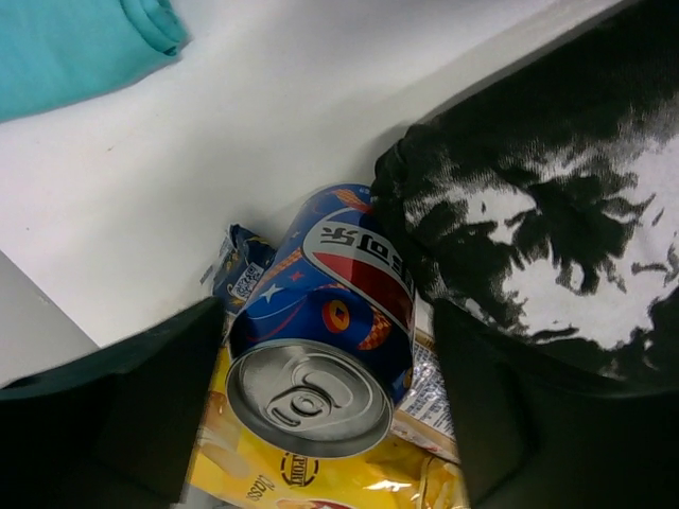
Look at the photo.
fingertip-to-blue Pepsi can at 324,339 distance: 3.2 centimeters
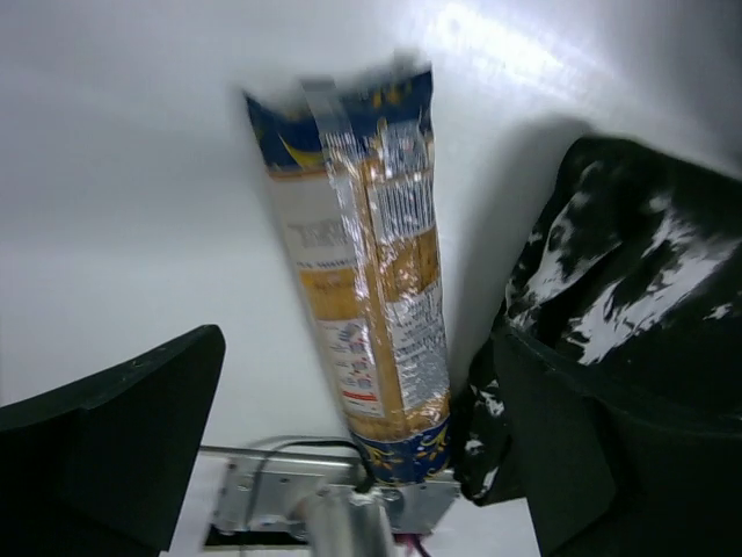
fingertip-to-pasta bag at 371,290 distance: 9.2 centimeters
